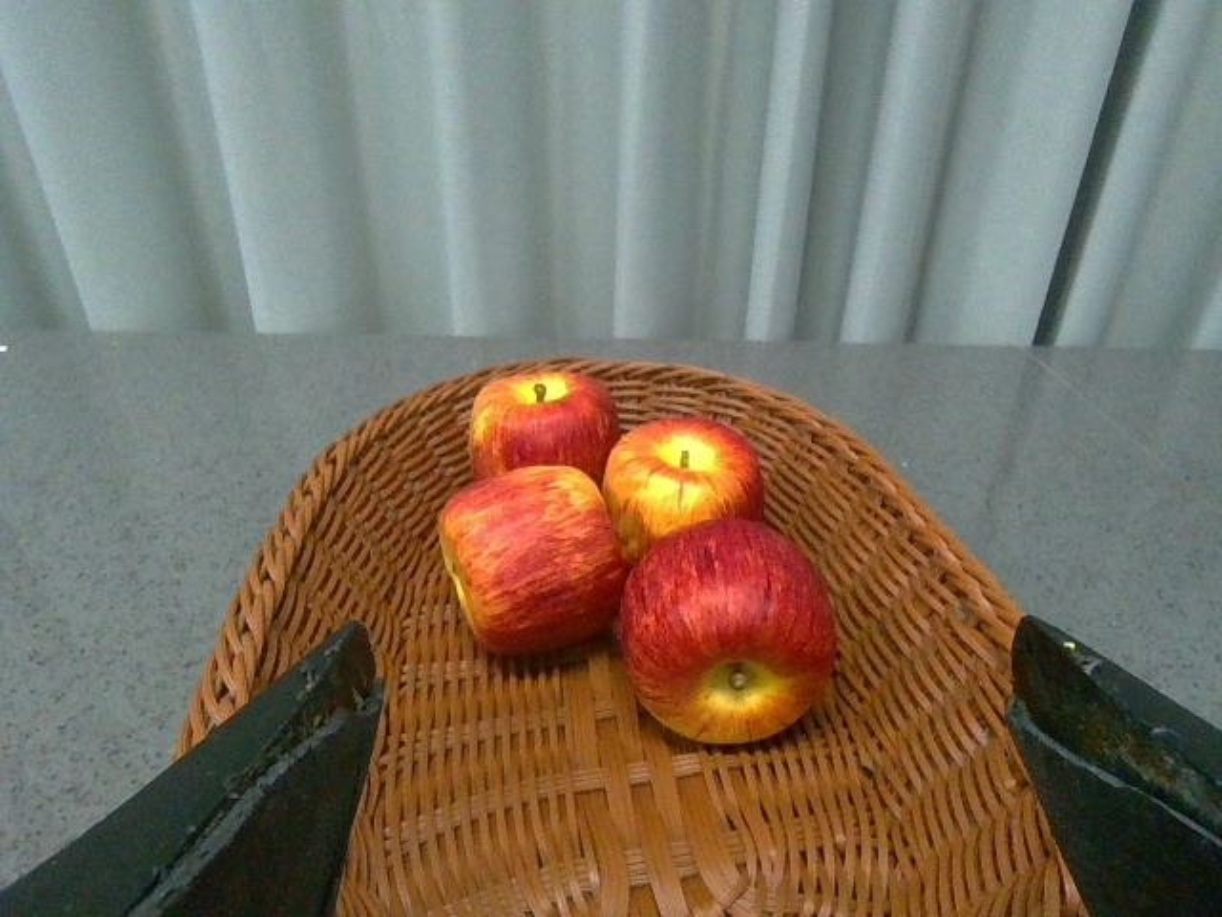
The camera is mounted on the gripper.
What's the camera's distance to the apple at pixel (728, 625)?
22.1 cm
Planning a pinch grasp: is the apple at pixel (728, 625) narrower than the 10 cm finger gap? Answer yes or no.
yes
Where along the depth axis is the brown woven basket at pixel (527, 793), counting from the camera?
24.1 cm
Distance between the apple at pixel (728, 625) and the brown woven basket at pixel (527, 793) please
8.6 cm
